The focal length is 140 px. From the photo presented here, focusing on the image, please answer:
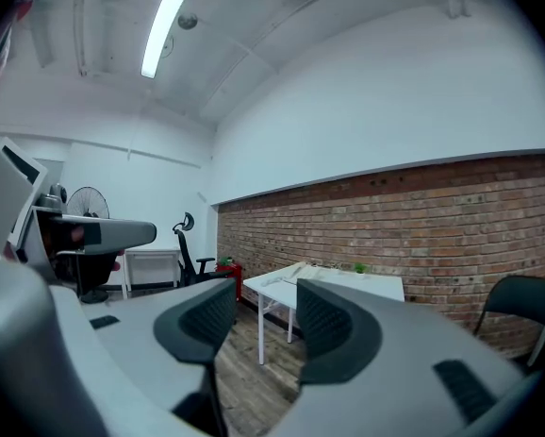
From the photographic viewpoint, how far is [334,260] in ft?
3.316

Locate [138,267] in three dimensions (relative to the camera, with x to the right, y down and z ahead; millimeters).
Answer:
(-1916, 742, 1524)

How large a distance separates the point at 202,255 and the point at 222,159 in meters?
1.651

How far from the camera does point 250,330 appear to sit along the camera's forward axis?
1.223m

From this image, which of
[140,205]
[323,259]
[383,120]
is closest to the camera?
[383,120]

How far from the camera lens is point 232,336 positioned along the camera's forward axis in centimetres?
111.1

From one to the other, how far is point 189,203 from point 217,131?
154.9 cm

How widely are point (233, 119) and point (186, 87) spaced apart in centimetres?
95.1

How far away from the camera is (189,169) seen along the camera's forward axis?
215.0cm

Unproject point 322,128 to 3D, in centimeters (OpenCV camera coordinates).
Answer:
(40.2, -69.4, 96.3)

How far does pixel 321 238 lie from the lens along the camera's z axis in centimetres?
110.0

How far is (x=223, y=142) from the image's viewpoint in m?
2.152

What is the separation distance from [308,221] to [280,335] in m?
1.121

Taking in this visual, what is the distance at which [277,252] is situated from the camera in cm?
139.9

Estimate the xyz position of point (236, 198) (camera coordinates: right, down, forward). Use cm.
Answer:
(-46.4, -25.2, 176.7)

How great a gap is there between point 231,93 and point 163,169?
1630 mm

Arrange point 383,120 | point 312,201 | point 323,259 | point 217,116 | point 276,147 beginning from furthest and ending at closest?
1. point 217,116
2. point 276,147
3. point 312,201
4. point 323,259
5. point 383,120

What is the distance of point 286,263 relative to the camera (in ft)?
4.321

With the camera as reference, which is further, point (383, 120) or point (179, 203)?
point (179, 203)

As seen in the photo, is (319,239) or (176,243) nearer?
(319,239)

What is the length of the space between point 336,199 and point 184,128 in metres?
2.714

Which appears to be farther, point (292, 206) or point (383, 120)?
point (292, 206)

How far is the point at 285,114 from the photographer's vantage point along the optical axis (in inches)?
48.55
